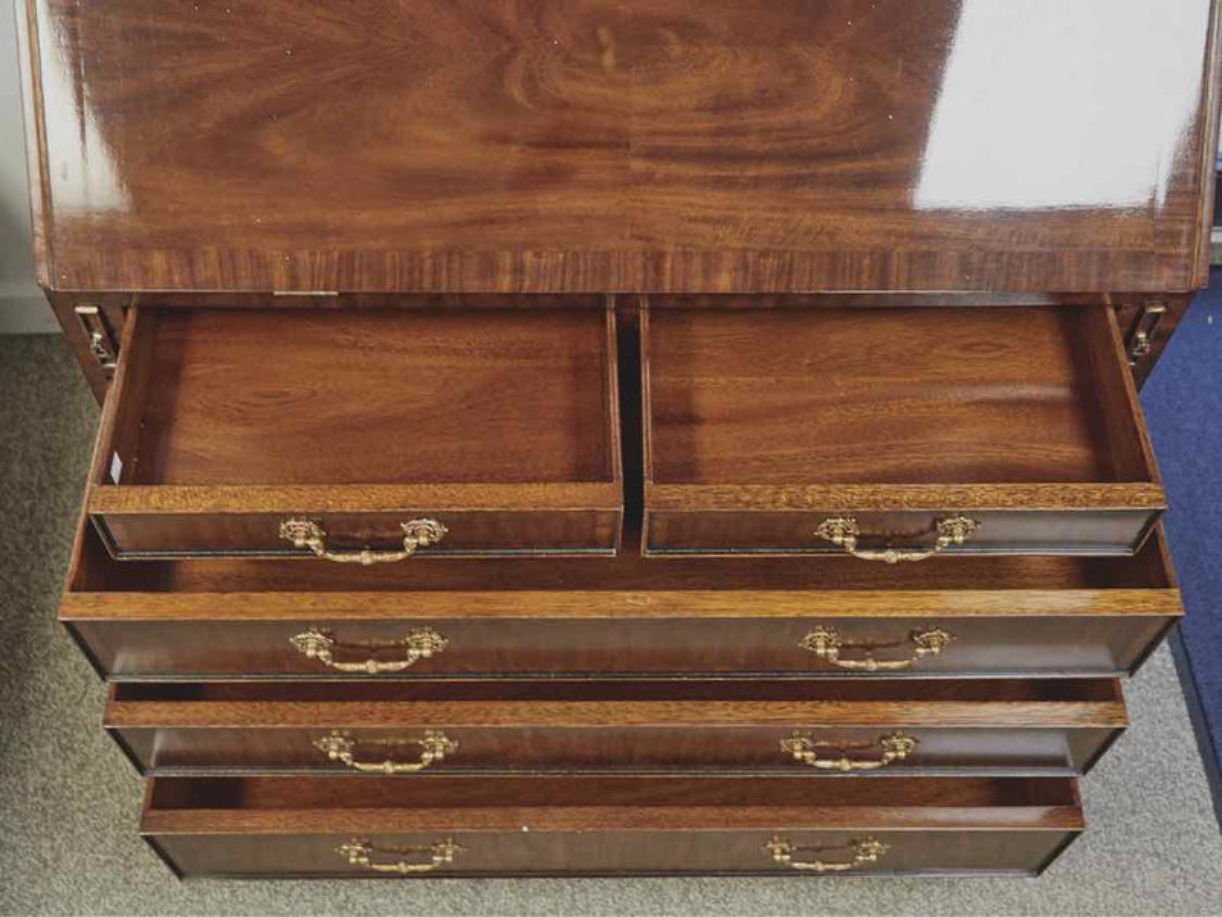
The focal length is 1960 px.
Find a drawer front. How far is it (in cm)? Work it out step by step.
Pixel: (620, 644)
Endpoints: (86, 644), (1170, 621)
Size in the image = √((1170 - 86)² + (644 - 621)²) = 1084 px
Actual size ≈ 80.7 cm
Depth = focal length · actual size / size in the image = 1960 · 80.7 / 1084 = 145.9 cm
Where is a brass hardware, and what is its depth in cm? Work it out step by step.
Pixel: (362, 555)
Endpoints: (280, 535), (440, 540)
Size in the image = √((440 - 280)² + (540 - 535)²) = 160 px
Actual size ≈ 11.3 cm
Depth = focal length · actual size / size in the image = 1960 · 11.3 / 160 = 138.4 cm
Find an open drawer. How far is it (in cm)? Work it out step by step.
Pixel: (625, 619)
Endpoints: (60, 612), (1175, 612)
Size in the image = 1175 - 60 = 1115 px
Actual size ≈ 82.5 cm
Depth = focal length · actual size / size in the image = 1960 · 82.5 / 1115 = 145.0 cm
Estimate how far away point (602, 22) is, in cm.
145.9
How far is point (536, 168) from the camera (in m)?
1.45
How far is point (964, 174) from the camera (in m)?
1.45
